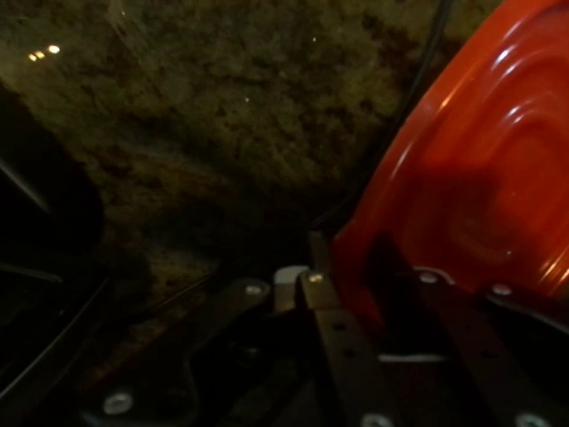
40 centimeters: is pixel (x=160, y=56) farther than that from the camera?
no

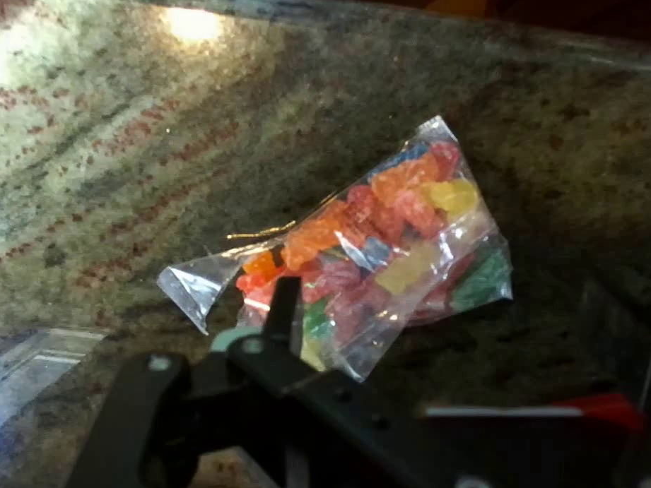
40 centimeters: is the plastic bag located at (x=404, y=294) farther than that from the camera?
no

